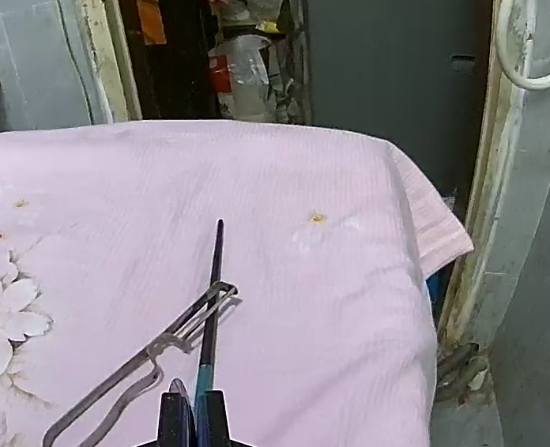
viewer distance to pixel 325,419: 0.23 meters
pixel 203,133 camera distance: 0.47 meters
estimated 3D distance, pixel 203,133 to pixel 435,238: 0.26 meters
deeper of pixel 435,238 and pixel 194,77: Pixel 194,77
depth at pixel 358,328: 0.28 meters
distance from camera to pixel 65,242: 0.35 meters
